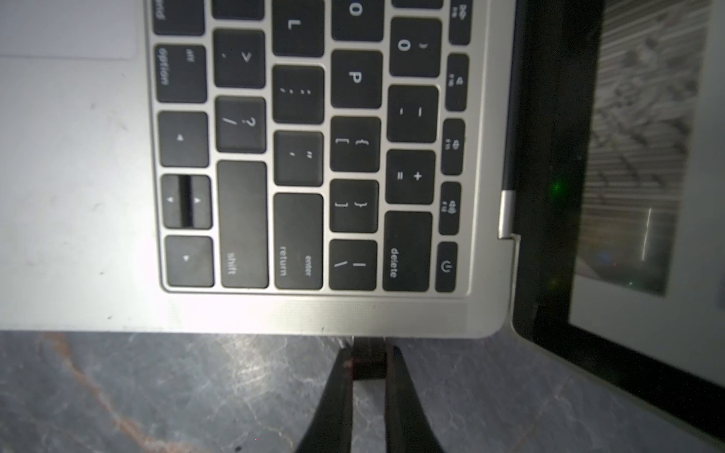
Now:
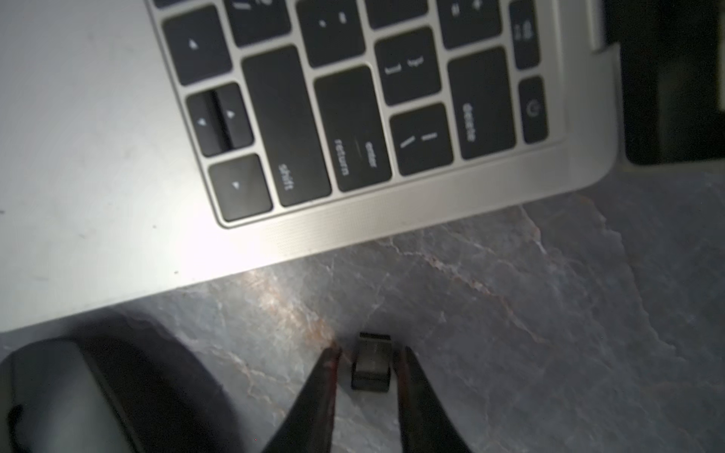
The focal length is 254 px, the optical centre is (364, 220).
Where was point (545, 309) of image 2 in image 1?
out of view
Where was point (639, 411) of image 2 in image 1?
out of view
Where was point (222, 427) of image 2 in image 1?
out of view
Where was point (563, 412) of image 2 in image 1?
out of view
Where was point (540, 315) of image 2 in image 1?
out of view
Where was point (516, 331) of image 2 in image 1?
out of view
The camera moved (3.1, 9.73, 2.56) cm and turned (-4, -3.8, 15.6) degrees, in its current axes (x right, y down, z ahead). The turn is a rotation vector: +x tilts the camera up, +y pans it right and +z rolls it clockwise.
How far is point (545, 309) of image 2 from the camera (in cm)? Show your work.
Match in image 1: out of view, so can't triangulate
Depth ≈ 9.2 cm
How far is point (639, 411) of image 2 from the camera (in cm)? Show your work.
Match in image 1: out of view, so can't triangulate
Depth ≈ 9.9 cm
